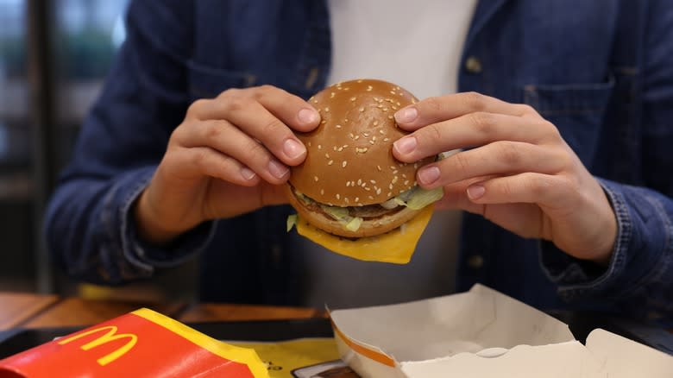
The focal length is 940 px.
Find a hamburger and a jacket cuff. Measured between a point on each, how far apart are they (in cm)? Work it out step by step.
Hamburger: at (359, 176), depth ≈ 62.0 cm
Jacket cuff: at (623, 255), depth ≈ 67.5 cm
Difference across the image ≈ 19.8 cm
Depth difference = 67.5 - 62.0 = 5.5 cm
Total distance = sqrt(difference across the image^2 + depth difference^2) = sqrt(19.8^2 + 5.5^2) = 20.5 cm
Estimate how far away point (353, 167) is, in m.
0.621
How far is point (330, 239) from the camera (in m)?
0.647
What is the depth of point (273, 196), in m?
0.713
